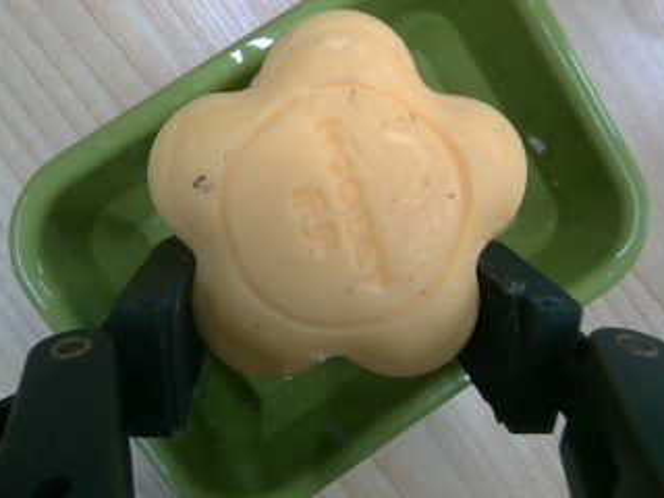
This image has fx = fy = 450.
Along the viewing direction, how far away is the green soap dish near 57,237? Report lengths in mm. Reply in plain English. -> Measured from the camera, the green soap dish near 57,237 is 90mm away.
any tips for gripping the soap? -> grip gently, it may be slippery
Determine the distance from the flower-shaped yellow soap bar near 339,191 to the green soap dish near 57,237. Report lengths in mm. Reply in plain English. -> The distance of the flower-shaped yellow soap bar near 339,191 from the green soap dish near 57,237 is about 63mm.
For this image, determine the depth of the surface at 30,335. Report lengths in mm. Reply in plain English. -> Along the camera's viewing axis, the surface at 30,335 is 120mm out.
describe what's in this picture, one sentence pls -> A gripper's two dark jaws are on either side of a flower-shaped, yellow-orange bar of soap over a green dish on a light wood-grain surface.
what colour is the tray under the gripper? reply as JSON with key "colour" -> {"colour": "green"}
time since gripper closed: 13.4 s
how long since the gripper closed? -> 13.4 s
